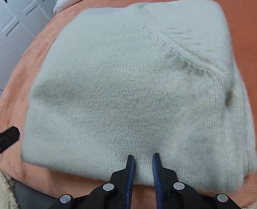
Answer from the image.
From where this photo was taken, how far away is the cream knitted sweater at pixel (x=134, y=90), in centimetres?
about 11.2 centimetres

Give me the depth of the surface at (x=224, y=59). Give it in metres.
about 0.094 metres

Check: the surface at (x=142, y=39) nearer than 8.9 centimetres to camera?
no

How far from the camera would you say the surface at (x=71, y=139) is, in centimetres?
about 12.3 centimetres

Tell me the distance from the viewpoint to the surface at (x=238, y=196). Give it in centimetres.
about 7.7 centimetres

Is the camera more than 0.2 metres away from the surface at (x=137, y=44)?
no

